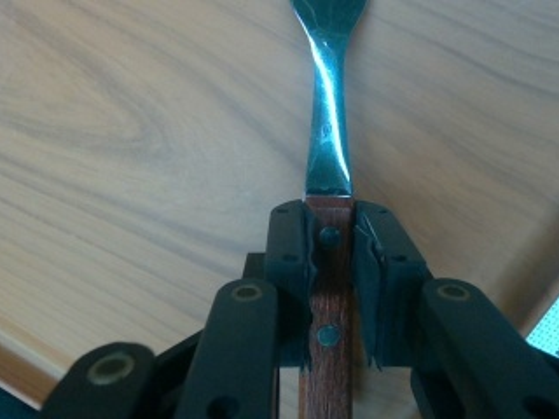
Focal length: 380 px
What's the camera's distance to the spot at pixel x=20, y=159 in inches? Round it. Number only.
6
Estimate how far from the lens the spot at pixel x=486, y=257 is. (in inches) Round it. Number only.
4
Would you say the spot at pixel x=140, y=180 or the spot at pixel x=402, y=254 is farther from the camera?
spot at pixel x=140, y=180
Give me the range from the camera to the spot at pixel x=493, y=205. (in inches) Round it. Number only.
4
